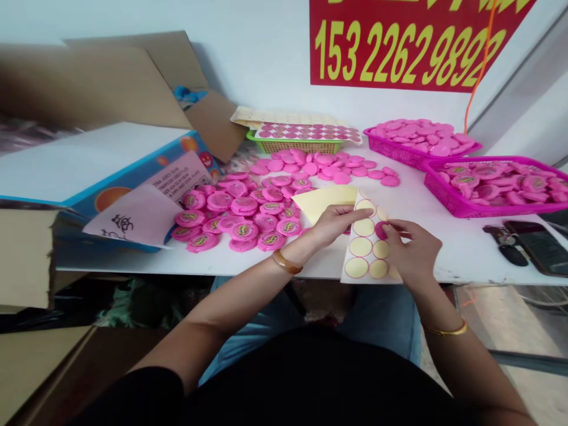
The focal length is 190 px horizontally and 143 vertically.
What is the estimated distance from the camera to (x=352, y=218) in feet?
0.92

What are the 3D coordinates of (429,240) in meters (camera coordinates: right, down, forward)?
(0.203, 0.051, 0.223)

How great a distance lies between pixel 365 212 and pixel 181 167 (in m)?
0.41

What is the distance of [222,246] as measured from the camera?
0.42 metres

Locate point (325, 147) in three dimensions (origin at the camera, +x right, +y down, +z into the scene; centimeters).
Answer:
(14.9, -31.1, 64.4)

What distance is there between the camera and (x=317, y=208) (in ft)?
1.24

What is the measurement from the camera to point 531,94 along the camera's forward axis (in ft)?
1.44

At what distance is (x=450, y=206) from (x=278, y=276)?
0.47m

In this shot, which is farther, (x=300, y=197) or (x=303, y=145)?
(x=303, y=145)

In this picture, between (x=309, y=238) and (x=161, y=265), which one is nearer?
(x=309, y=238)

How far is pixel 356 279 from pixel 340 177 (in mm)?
380

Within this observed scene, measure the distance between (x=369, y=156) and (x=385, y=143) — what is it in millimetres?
77

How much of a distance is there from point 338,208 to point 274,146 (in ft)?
1.65

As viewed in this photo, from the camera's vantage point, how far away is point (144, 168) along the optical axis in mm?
391

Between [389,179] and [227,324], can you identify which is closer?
[227,324]

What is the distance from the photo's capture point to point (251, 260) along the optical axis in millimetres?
391

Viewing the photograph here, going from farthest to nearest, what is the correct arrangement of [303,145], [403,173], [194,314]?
[303,145]
[403,173]
[194,314]

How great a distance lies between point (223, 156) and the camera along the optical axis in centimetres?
62.5

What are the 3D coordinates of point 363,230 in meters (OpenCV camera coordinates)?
(0.133, 0.039, 0.289)

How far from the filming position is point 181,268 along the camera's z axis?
411 millimetres

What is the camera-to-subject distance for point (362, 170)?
569 millimetres

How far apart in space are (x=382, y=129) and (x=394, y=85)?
0.22 metres

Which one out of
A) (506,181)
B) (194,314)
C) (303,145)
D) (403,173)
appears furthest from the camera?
(303,145)
